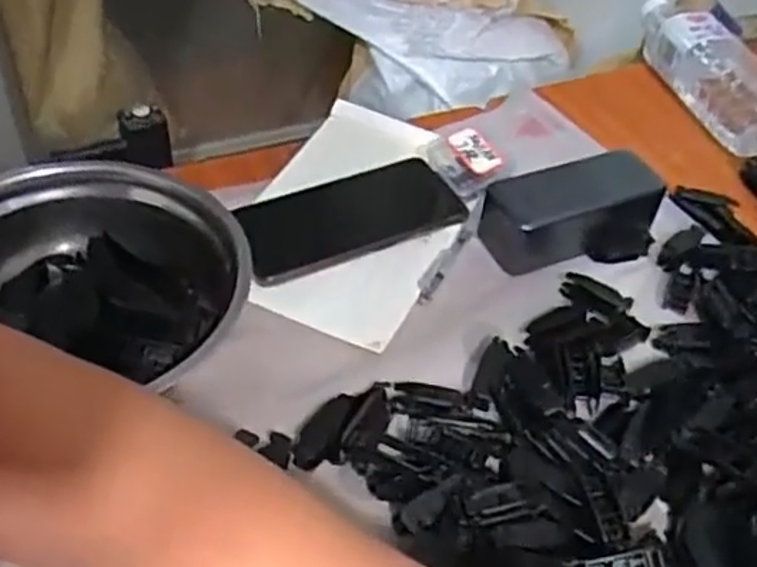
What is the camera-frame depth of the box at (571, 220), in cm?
59.1
